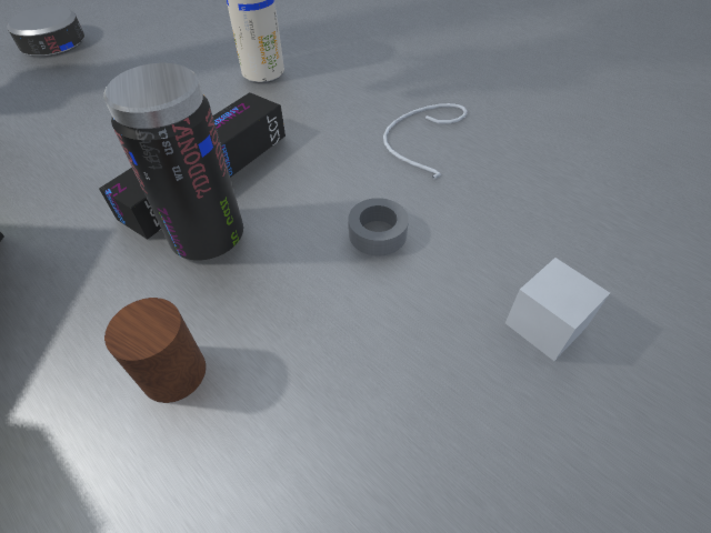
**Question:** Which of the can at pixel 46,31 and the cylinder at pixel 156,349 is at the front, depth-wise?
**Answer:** cylinder

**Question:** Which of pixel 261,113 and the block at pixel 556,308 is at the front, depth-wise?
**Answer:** block at pixel 556,308

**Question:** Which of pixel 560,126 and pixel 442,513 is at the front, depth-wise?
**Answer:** pixel 442,513

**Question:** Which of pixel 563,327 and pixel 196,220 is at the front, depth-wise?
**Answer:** pixel 563,327

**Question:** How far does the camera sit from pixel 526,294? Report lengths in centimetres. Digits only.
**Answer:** 31.6

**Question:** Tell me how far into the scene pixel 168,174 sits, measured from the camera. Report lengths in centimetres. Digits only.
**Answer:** 31.8

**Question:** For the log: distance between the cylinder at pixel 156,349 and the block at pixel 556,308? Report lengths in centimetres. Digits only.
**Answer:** 25.2

